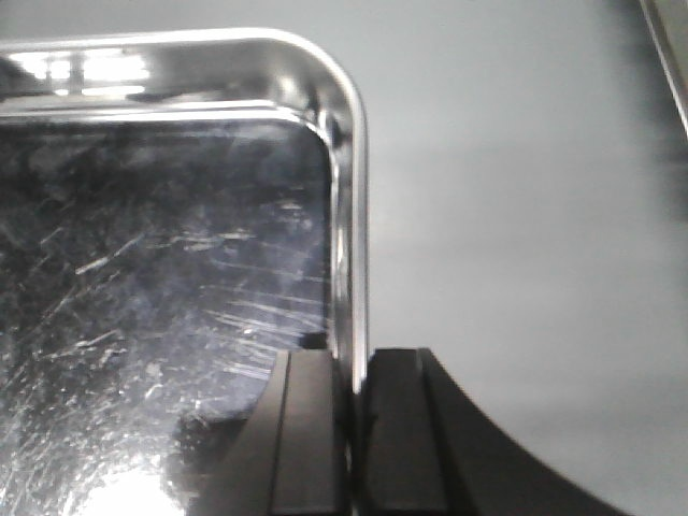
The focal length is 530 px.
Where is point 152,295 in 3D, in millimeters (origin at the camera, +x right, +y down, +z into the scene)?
(-52, 15, 145)

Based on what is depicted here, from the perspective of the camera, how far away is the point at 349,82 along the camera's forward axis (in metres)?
0.147

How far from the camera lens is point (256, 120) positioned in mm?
158

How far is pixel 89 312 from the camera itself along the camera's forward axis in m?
0.146

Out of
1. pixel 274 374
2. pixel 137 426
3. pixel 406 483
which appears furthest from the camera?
pixel 137 426

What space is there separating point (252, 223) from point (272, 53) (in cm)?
4.8

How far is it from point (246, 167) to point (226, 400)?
0.066m

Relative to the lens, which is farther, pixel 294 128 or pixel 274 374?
pixel 294 128

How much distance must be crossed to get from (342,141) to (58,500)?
4.71 inches

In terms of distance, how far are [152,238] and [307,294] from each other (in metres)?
0.047

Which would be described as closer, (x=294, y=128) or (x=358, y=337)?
(x=358, y=337)

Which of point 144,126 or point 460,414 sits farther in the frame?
point 144,126

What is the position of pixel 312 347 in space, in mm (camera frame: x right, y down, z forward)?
(-8, 29, 143)

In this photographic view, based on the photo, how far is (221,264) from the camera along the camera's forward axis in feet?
0.485

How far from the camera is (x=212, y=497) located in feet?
0.233

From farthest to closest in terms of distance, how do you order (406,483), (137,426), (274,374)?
(137,426) > (274,374) > (406,483)

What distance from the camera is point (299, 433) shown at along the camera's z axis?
0.283ft

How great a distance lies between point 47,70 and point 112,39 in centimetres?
2.4

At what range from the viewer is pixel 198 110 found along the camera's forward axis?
16.0cm

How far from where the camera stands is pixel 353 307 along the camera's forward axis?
12.8 centimetres

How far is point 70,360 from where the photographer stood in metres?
0.142

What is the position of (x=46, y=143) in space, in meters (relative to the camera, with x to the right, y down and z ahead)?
(-0.089, -0.029, 0.160)

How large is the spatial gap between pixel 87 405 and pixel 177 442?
0.084 feet
